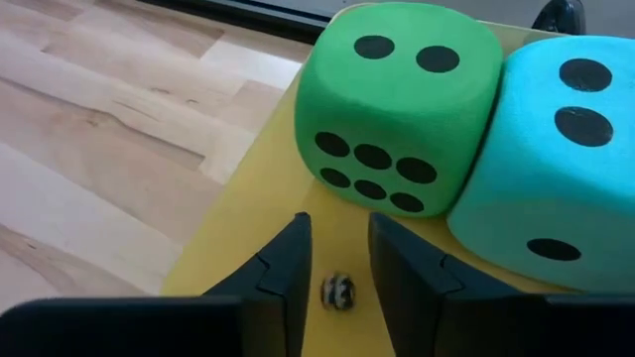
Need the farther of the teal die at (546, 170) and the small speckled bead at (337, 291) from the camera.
The small speckled bead is farther.

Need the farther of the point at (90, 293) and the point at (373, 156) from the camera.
The point at (90, 293) is farther.

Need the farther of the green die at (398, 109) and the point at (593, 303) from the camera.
The green die at (398, 109) is farther.

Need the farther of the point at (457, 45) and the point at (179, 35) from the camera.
The point at (179, 35) is farther.

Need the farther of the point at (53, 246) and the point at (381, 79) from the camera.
The point at (53, 246) is farther.

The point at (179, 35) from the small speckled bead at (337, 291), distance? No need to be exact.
Estimated: 27 cm.

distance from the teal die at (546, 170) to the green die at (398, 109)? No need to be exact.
Somewhere around 5 cm.

